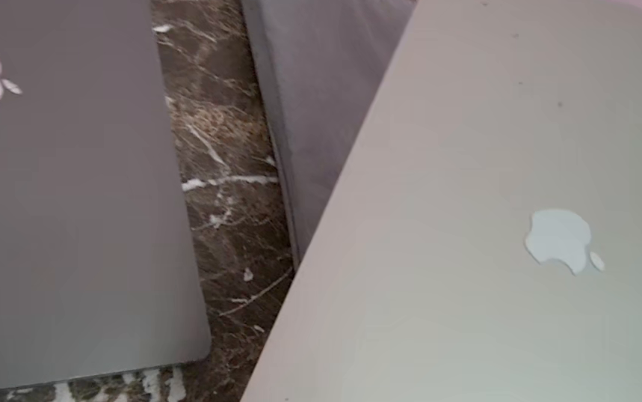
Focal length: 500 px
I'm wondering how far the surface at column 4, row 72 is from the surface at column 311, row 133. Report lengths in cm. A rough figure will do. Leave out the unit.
19
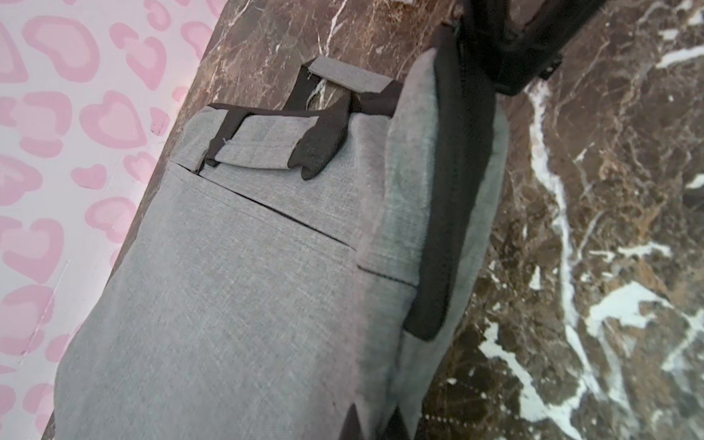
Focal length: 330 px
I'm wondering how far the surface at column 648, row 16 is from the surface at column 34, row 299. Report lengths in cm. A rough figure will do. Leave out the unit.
61
